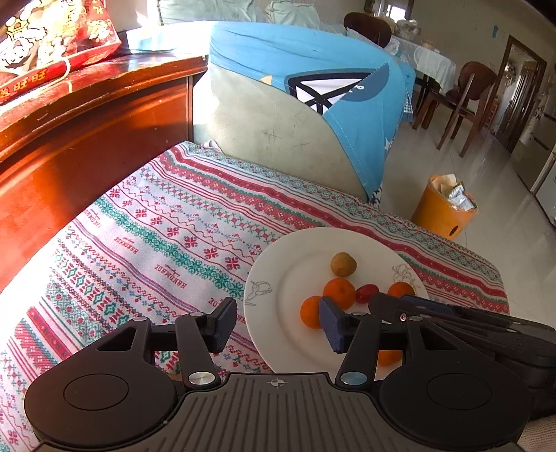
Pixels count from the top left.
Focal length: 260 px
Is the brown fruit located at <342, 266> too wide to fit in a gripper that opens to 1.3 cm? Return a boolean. True
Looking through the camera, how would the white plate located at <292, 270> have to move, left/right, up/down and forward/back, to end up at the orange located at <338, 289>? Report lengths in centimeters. 4.1 cm right, then 1.4 cm down, then 3.4 cm back.
